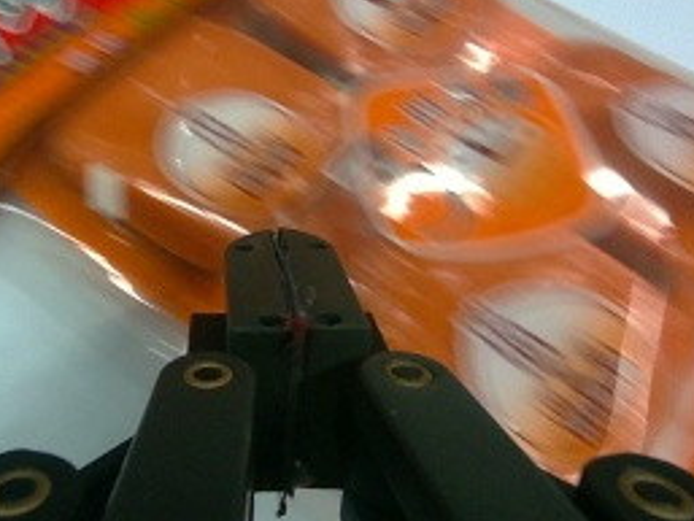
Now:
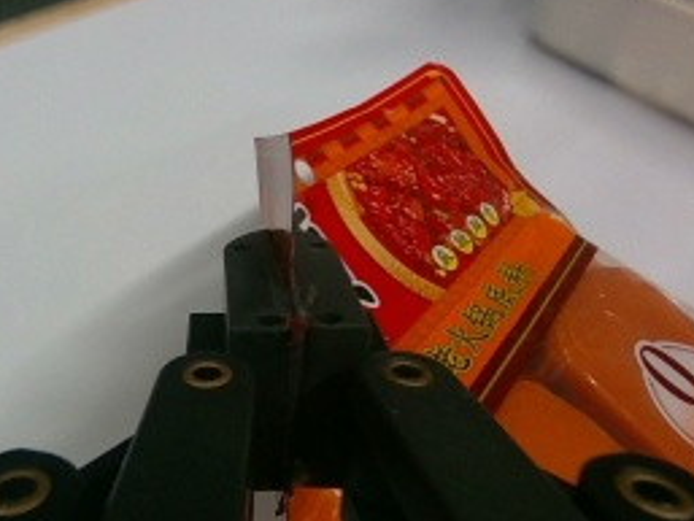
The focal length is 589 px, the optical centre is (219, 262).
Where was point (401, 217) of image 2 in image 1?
out of view
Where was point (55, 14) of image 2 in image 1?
out of view
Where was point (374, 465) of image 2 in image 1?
on the gripper
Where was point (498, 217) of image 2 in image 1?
out of view
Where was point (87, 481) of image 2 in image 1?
on the gripper
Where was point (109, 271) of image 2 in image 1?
out of view
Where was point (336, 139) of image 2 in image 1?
out of view
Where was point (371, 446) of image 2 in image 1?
on the gripper
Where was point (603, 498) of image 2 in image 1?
on the gripper
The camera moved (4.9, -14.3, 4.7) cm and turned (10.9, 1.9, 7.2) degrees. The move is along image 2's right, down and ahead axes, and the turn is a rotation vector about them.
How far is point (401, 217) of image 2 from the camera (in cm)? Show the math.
Match in image 1: out of view, so can't triangulate
Depth by eye: about 17.5 cm
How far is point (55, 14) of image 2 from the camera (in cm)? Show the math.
Match in image 1: out of view, so can't triangulate
Depth by eye: about 35.9 cm
